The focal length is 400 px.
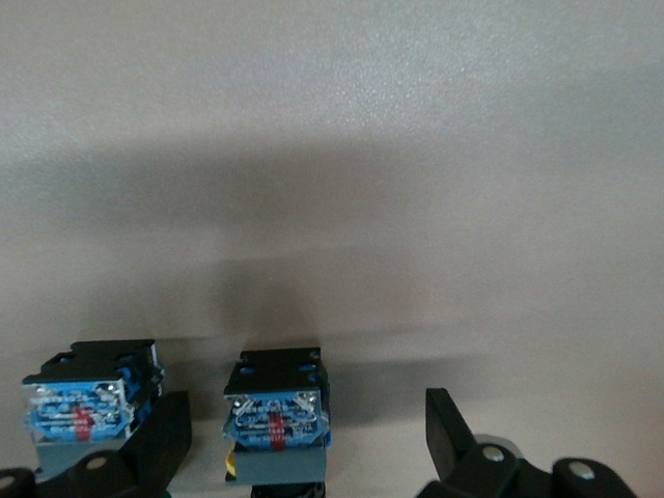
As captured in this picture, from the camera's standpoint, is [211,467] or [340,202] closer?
[340,202]

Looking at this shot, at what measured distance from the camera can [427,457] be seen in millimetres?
178

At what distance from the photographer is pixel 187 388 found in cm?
16.6

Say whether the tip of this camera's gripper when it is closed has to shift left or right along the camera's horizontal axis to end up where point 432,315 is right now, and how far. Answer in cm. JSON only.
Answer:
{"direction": "right", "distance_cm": 4.9}

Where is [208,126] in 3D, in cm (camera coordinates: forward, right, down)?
(13.6, -4.3, -4.2)

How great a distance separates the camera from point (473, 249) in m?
0.150

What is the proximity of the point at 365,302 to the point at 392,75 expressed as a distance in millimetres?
82

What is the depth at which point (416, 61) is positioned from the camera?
13.1 centimetres

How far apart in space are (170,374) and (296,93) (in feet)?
0.396

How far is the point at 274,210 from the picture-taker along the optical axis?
0.145m

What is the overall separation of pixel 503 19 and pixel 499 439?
165mm

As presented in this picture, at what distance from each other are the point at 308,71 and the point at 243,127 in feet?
0.094

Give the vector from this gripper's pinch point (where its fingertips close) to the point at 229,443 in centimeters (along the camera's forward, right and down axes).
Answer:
(1.1, -3.5, 2.5)

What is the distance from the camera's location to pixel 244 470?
0.465 feet

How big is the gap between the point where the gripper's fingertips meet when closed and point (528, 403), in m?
0.094

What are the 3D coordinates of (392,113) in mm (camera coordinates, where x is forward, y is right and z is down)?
(136, 20, -46)

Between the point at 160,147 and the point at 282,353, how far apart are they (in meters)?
0.088

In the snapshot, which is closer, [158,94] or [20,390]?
[158,94]

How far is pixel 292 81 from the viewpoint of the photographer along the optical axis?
0.133 meters

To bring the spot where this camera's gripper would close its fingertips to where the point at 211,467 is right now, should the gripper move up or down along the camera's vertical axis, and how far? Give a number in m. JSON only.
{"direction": "down", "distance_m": 0.037}

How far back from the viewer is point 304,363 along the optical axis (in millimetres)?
152

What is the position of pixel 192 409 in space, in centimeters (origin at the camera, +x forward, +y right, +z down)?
(17.0, -6.0, 6.7)

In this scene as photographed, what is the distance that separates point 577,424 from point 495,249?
0.302ft

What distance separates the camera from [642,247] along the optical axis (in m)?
0.151

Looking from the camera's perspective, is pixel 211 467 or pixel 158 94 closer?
pixel 158 94
